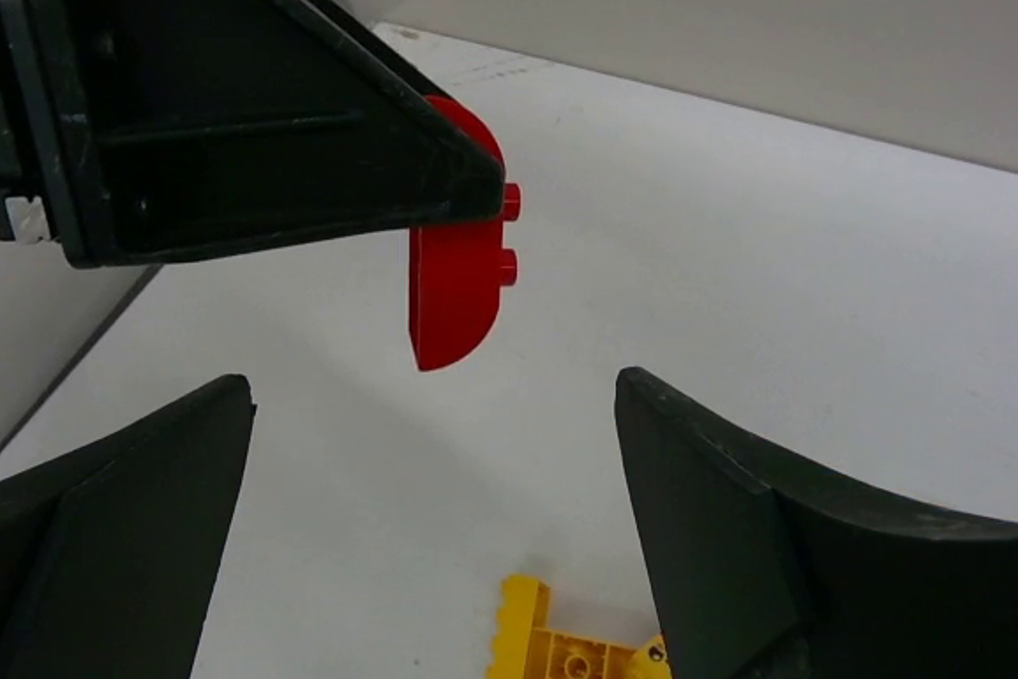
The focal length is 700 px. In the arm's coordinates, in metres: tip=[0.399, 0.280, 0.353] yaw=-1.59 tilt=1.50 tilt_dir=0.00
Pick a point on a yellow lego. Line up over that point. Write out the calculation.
Yellow lego: at (537, 660)
Going straight down, the gripper lands at: (633, 641)
Gap right in the image ≈ -0.051 m
Gap up in the image ≈ -0.010 m
Image right, in the arm's axes = (cos(yaw), sin(yaw)) = (cos(-1.59), sin(-1.59)) = (-0.019, -1.000)
Image up, in the arm's axes = (-sin(yaw), cos(yaw)) = (1.000, -0.019)
Move = gap right × image right + gap up × image up = -0.051 × (-0.019, -1.000) + (-0.010) × (1.000, -0.019) = (-0.009, 0.051) m
Goal = tip + move = (0.399, 0.280) + (-0.009, 0.051) = (0.390, 0.331) m
Distance to move = √((-0.009)² + 0.051²) = 0.052 m
Already lined up (within 0.02 m)? 0.052 ≥ 0.02, so no
